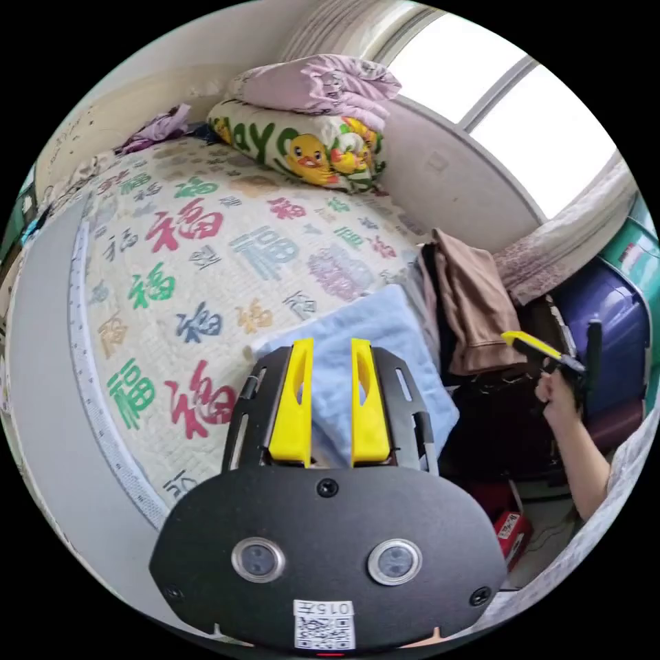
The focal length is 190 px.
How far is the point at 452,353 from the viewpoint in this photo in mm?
449

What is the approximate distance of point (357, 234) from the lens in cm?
67.2

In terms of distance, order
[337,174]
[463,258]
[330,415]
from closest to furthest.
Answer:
[330,415] < [463,258] < [337,174]

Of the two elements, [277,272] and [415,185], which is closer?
[277,272]

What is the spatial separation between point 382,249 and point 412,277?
0.20 meters

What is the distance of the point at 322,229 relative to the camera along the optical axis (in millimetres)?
601

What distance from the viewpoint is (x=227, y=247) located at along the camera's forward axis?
43.2 centimetres

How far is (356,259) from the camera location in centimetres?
60.1

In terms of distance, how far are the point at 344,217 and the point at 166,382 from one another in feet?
2.58

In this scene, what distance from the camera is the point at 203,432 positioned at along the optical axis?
0.27 meters

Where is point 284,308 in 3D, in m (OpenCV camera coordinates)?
(-0.110, -0.065, 0.427)

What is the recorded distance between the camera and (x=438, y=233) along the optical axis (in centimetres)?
49.0

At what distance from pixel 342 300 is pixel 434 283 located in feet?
0.92

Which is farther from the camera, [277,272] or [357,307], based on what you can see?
[277,272]

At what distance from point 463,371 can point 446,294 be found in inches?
8.40

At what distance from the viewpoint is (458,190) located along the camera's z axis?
29.02 inches

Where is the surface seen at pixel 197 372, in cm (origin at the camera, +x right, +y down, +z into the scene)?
(-25.3, 6.6, 30.6)

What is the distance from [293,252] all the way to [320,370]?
0.38 m

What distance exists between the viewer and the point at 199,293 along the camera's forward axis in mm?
361

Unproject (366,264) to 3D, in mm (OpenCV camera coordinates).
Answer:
(110, -241, 609)

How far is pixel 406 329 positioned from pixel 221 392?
366mm

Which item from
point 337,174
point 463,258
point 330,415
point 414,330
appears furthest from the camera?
point 337,174

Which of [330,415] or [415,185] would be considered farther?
[415,185]
